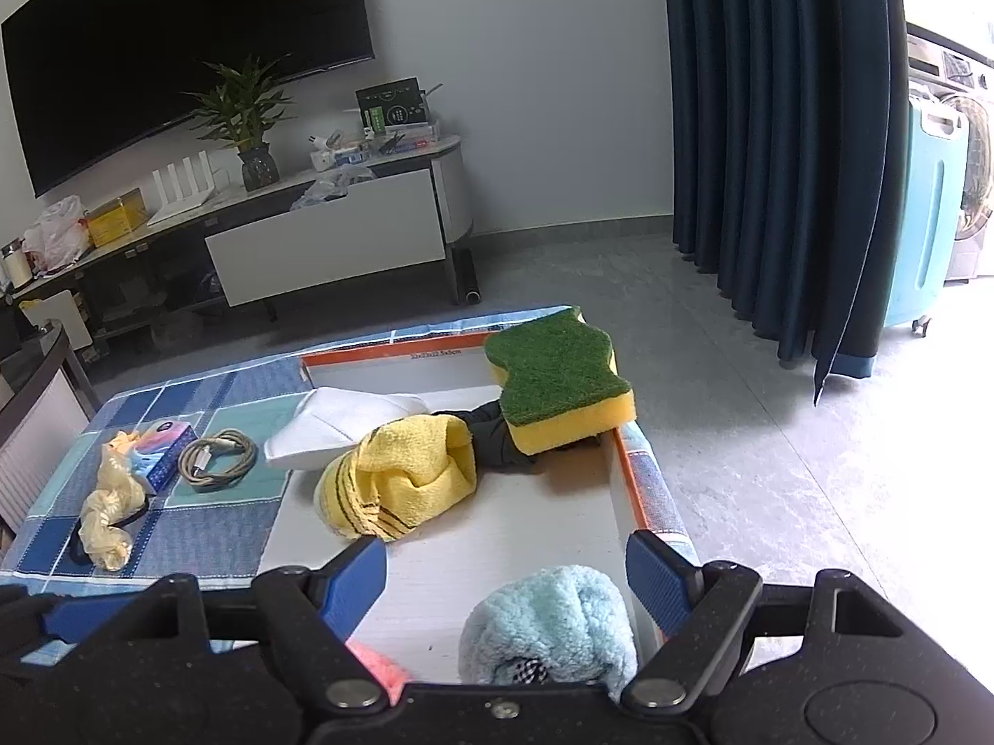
Prompt: Looking from the blue checked cloth at <212, 537> in the image, is the white cloth at <328, 420> up or down?
Response: Up.

Prompt: The blue checked cloth at <212, 537> remains still. In the picture, must the green-and-yellow scouring sponge travel down or up to get to it?
Response: Down.

Prompt: Taking the white cloth at <328, 420> as the reference point, is the green-and-yellow scouring sponge to the right or to the left in the picture?
Response: Right.

Prompt: In this gripper camera view, is the green-and-yellow scouring sponge narrow enough to fit between fingers that open to 10 cm?
Response: Yes.

Prompt: From the camera's view, to reach the green-and-yellow scouring sponge, which way must the blue checked cloth at <212, 537> travel horizontally?
Response: Right.

